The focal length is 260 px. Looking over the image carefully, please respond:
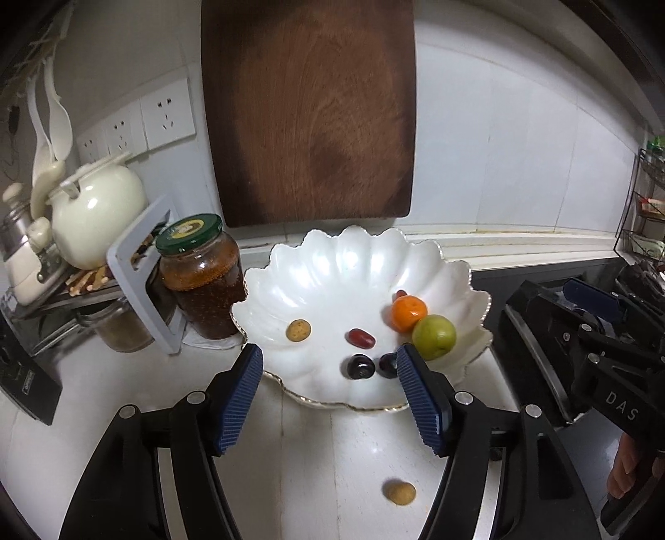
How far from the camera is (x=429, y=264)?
1.120ft

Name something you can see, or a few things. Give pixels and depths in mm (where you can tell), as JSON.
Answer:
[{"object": "cream teapot", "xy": [97, 207]}, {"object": "dark wooden cutting board", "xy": [309, 112], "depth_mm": 259}, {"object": "green fruit", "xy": [434, 336], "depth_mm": 235}, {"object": "white scalloped bowl", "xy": [332, 266], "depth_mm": 378}, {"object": "small tan fruit", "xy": [298, 330], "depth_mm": 284}, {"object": "grey rack", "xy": [141, 274], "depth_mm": 226}]

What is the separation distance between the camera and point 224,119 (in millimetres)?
253

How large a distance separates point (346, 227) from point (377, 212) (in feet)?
0.209

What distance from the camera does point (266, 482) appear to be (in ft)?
0.572

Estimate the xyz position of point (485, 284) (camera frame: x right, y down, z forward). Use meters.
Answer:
(0.253, 0.004, 0.359)

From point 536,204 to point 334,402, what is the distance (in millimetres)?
522

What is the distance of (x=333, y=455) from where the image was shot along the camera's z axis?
197 mm

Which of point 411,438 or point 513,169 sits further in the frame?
point 513,169

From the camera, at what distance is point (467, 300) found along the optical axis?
275mm

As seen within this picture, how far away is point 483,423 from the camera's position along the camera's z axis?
59 mm

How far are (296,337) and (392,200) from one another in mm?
222

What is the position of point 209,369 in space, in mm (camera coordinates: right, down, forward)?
(-148, 107, 277)

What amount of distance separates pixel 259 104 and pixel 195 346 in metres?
0.320

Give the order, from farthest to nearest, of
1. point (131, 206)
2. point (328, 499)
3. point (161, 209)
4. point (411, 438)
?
point (161, 209)
point (131, 206)
point (411, 438)
point (328, 499)

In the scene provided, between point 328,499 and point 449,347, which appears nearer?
point 328,499

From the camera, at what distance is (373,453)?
7.68 inches

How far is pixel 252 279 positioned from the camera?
0.301 metres
